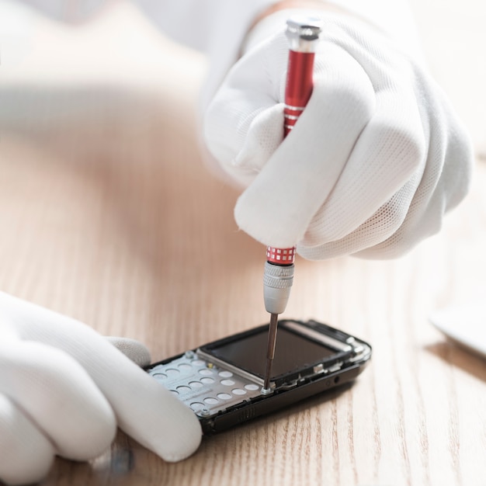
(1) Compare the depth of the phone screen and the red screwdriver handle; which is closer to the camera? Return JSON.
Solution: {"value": "red screwdriver handle"}
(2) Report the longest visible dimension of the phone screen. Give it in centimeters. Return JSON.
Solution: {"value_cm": 5.0}
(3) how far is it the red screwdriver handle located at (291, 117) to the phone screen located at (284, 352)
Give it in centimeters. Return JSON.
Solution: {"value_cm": 10.6}
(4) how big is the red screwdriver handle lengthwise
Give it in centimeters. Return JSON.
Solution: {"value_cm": 6.8}
